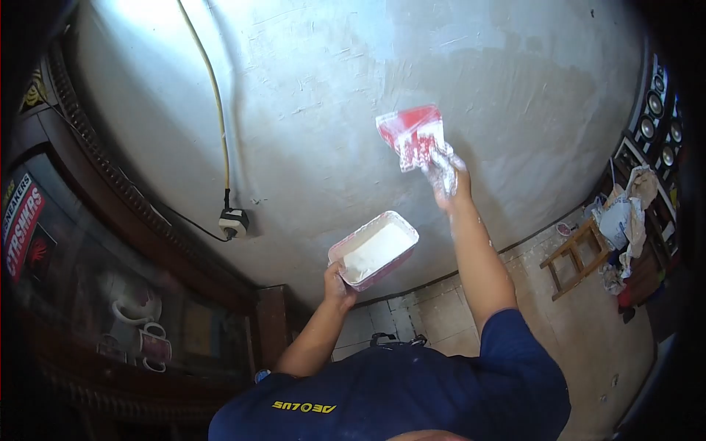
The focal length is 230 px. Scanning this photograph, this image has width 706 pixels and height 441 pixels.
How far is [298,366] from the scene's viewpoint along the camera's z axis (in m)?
0.36

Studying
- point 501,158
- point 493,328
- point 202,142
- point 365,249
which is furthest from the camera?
point 501,158

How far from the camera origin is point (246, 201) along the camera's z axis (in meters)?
0.54

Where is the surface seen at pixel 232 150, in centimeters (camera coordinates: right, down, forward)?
(-25.1, -13.7, 42.5)

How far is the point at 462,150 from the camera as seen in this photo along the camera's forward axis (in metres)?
0.57

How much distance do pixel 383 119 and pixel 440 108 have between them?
18.4 cm

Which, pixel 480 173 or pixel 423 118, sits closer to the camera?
pixel 423 118

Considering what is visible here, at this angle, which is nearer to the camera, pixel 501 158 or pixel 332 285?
pixel 332 285

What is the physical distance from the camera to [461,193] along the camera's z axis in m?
0.35

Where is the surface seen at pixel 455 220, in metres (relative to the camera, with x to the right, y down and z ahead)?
(0.186, 0.010, 0.369)

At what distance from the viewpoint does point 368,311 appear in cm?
143.6

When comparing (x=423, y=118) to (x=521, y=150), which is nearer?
(x=423, y=118)

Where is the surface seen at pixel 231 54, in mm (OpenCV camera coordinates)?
(-207, -280, 281)

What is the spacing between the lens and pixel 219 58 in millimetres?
279

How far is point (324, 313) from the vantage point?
42.4cm

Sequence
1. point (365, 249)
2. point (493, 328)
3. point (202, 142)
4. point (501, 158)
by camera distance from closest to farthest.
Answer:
point (493, 328)
point (202, 142)
point (365, 249)
point (501, 158)

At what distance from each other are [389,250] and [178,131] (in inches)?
21.66

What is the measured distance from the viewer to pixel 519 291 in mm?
1349

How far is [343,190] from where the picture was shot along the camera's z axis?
1.956ft

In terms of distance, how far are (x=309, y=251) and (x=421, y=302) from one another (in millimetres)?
1038

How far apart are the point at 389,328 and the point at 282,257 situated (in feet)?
3.14

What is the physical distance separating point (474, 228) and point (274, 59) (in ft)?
1.50

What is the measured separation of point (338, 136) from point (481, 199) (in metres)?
0.62
